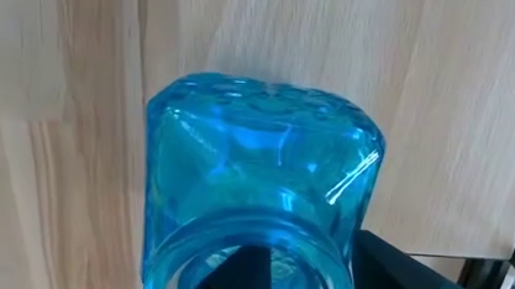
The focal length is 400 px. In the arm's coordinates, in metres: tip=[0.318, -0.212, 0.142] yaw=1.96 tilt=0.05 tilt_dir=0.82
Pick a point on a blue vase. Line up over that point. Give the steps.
Blue vase: pixel (268, 150)
Where the gripper would land: (313, 249)
Gap right in the image ≈ -0.012 m
Gap up in the image ≈ 0.021 m
Image right, in the arm's axes = (cos(yaw), sin(yaw)) = (cos(1.96), sin(1.96)) = (-0.379, 0.925)
Image up, in the arm's axes = (-sin(yaw), cos(yaw)) = (-0.925, -0.379)
Move = gap right * image right + gap up * image up = -0.012 * (-0.379, 0.925) + 0.021 * (-0.925, -0.379) = (-0.015, -0.019) m
New position = tip + move = (0.318, -0.212) + (-0.015, -0.019) = (0.303, -0.231) m
Distance to move = sqrt((-0.015)^2 + (-0.019)^2) = 0.024 m
Lined up before the move (within 0.02 m)? 0.024 >= 0.02, so no
